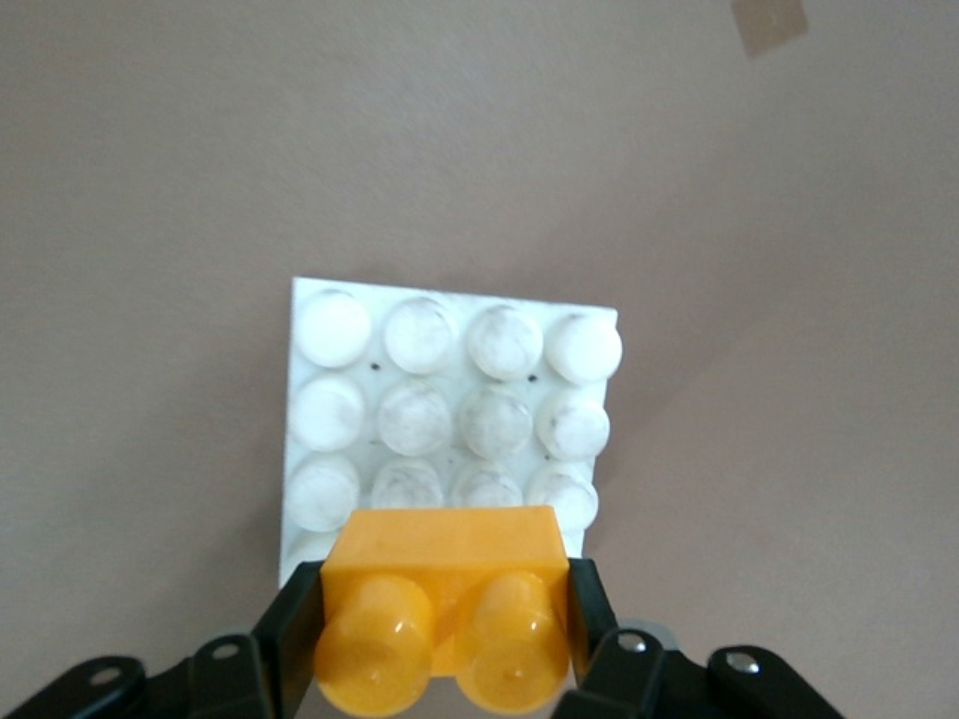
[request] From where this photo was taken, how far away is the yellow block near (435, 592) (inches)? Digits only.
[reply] 5.6
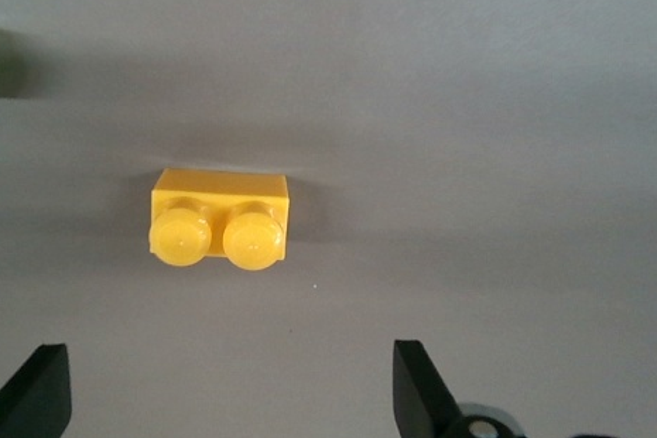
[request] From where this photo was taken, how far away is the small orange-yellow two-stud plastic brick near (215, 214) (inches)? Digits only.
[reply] 9.9
